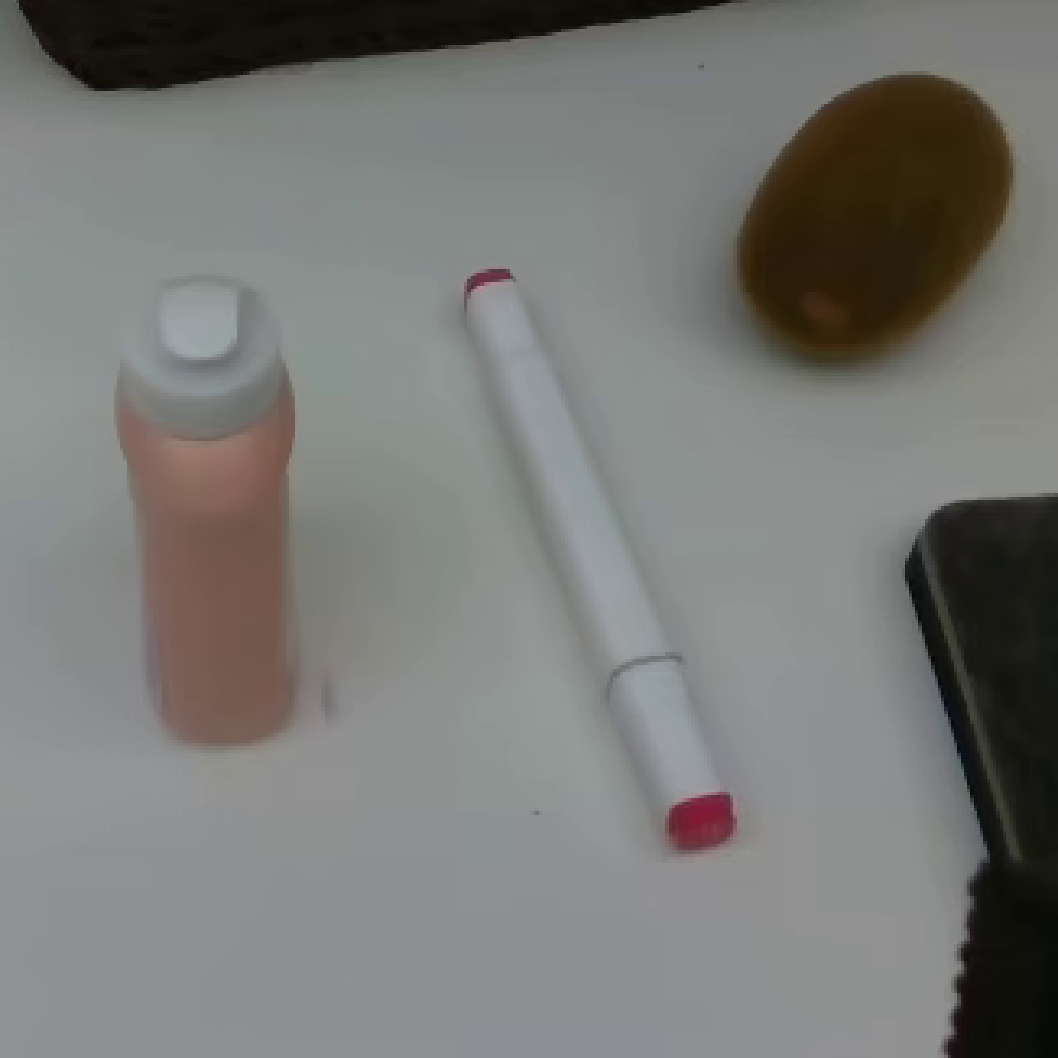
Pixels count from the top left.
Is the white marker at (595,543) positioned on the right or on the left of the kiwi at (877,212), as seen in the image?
left
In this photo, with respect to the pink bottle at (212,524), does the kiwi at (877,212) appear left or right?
right
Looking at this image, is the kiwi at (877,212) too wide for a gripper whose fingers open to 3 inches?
no
